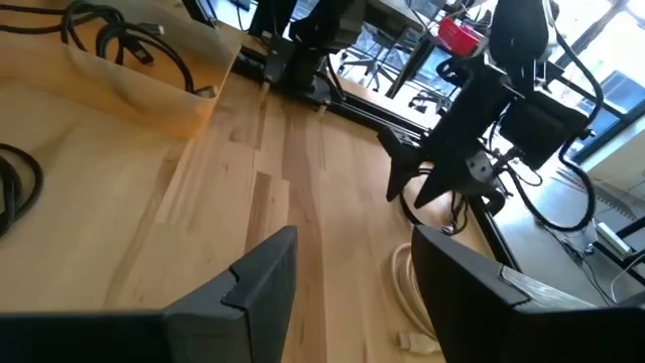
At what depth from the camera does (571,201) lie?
364.3 cm

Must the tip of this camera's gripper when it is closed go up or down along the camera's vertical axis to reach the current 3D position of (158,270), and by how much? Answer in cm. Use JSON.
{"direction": "down", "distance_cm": 5.7}

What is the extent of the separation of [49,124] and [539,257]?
2907 millimetres

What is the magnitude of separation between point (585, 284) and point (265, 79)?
301.2cm

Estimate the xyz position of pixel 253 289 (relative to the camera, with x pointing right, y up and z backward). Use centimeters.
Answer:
(-1.5, -2.1, -6.4)

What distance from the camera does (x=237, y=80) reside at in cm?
54.3

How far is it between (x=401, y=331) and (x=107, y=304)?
0.900 ft

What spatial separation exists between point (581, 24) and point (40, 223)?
4857 millimetres

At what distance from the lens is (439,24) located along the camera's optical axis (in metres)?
2.296

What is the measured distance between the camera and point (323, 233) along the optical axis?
0.395 meters

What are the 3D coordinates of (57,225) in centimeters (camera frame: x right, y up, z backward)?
(-22.1, -3.5, -26.2)

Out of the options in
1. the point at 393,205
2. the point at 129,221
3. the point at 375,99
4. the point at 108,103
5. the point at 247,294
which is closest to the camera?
the point at 247,294

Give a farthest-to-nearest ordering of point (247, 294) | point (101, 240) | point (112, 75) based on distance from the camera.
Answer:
1. point (112, 75)
2. point (101, 240)
3. point (247, 294)

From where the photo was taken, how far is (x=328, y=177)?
0.473 m

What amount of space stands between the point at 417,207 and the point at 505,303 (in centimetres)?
45.1

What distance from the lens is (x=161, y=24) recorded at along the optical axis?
1.520ft

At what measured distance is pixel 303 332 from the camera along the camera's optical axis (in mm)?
298

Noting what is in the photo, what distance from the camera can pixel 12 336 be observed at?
0.034 metres

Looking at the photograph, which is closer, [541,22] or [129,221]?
[129,221]

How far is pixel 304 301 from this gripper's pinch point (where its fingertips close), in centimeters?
23.5

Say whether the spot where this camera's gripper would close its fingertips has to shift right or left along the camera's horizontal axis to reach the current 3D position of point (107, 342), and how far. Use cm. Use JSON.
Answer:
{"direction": "left", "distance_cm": 3.4}

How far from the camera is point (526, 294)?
0.203 feet

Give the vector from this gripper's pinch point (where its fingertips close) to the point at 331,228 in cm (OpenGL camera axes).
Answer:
(-0.7, -3.9, -29.8)

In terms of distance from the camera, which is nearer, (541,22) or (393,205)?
(541,22)

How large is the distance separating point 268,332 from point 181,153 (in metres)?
0.349

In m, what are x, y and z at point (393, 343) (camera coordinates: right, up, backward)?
(0.067, -0.166, -0.334)
